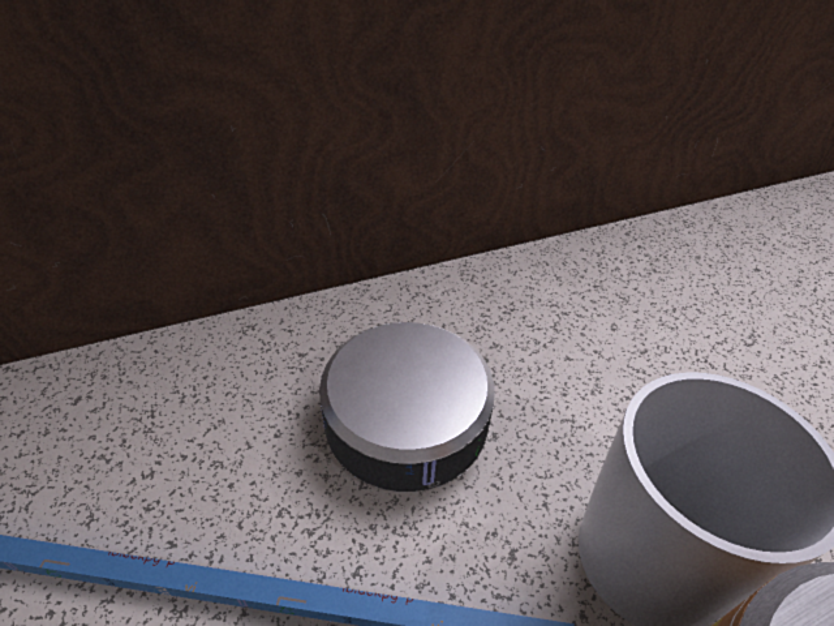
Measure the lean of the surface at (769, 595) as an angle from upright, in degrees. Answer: 45
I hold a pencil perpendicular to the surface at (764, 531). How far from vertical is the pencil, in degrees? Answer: 87
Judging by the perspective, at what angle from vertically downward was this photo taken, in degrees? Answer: 45
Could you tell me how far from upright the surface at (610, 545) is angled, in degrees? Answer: 3
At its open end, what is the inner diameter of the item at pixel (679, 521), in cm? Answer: 6.4
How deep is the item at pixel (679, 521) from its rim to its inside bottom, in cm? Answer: 8.1
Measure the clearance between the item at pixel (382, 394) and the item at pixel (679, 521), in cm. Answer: 5.3
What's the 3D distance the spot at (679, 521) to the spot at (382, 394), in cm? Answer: 13.5
